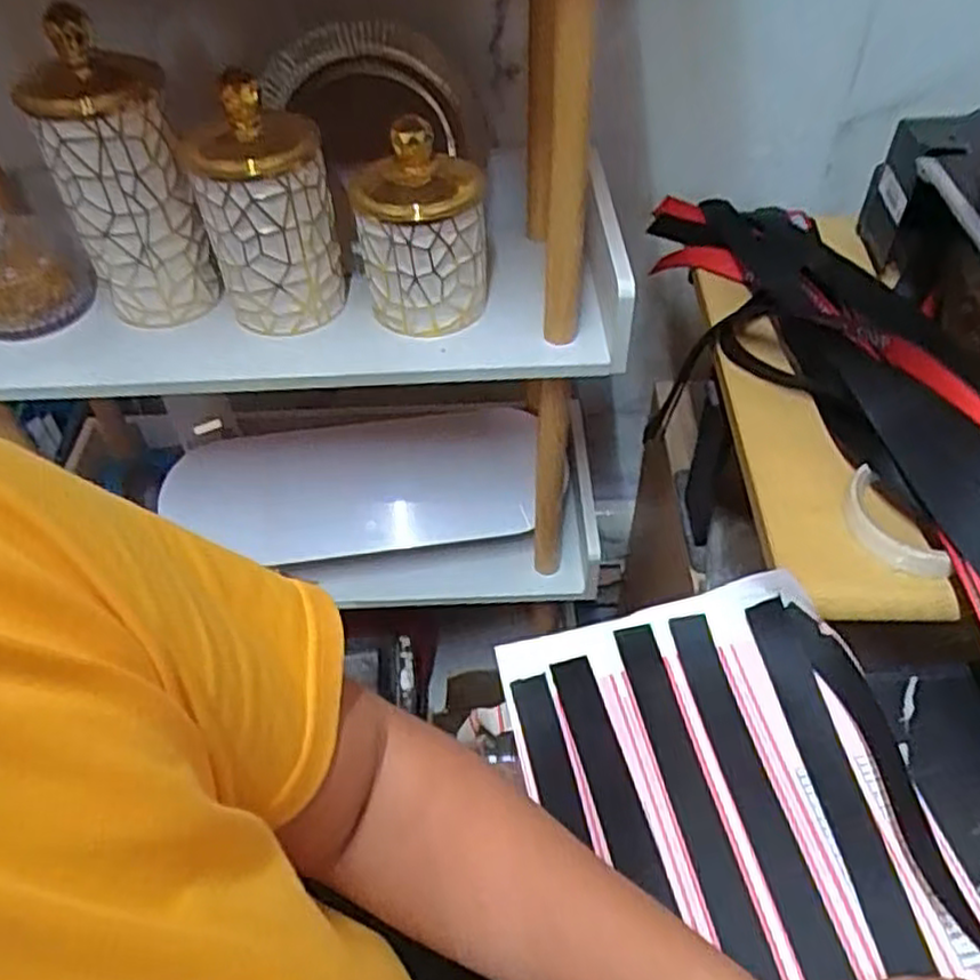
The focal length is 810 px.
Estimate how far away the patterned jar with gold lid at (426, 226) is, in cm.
66.1
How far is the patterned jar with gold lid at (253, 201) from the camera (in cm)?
65.8
